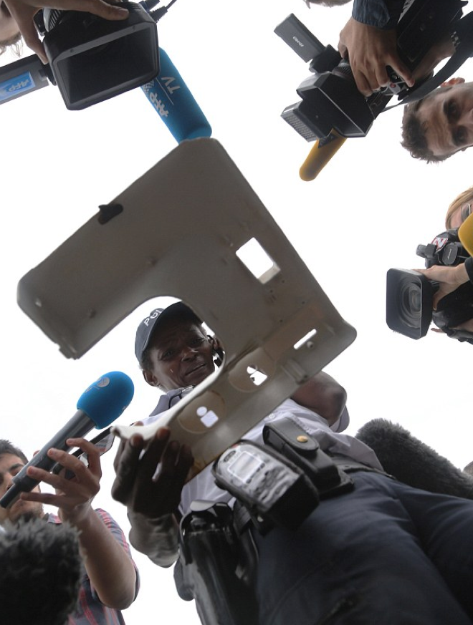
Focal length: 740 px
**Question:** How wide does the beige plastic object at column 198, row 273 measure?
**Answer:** 0.46 metres

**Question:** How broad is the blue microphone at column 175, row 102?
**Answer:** 0.07 metres

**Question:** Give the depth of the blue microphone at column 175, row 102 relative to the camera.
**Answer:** 1.33 metres

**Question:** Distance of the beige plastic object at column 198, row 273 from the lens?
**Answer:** 1.26 metres

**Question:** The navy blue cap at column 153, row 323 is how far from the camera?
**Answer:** 1.87 metres

